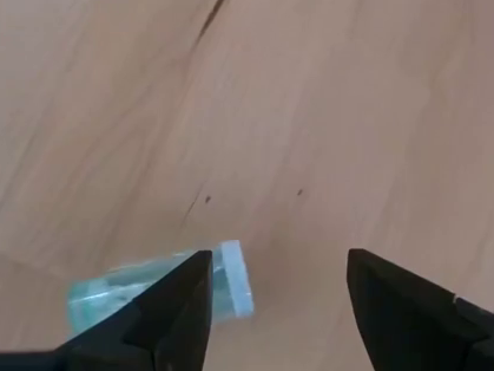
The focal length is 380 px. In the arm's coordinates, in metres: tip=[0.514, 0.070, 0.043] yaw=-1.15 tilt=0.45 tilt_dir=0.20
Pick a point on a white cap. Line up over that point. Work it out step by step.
White cap: pixel (237, 280)
Where the gripper would land: (266, 259)
Error right in the picture ≈ -0.012 m
Error up in the picture ≈ -0.008 m
Picture right, in the arm's axes = (cos(yaw), sin(yaw)) = (cos(-1.15), sin(-1.15)) = (0.408, -0.913)
Picture up, in the arm's axes = (-sin(yaw), cos(yaw)) = (0.913, 0.408)
Move = error right × picture right + error up × picture up = -0.012 × (0.408, -0.913) + (-0.008) × (0.913, 0.408) = (-0.012, 0.008) m
Goal = tip + move = (0.514, 0.070) + (-0.012, 0.008) = (0.502, 0.078) m
Distance to move = √((-0.012)² + 0.008²) = 0.014 m
Lined up already (within 0.02 m)? 0.014 < 0.02, so yes
